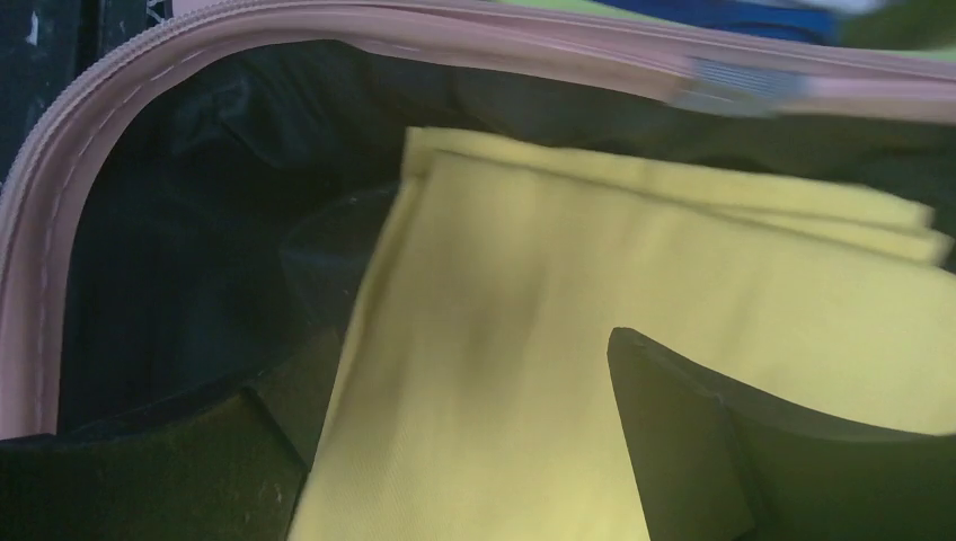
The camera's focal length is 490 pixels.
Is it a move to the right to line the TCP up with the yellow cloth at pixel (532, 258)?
yes
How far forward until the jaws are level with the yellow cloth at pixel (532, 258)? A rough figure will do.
about 47 millimeters
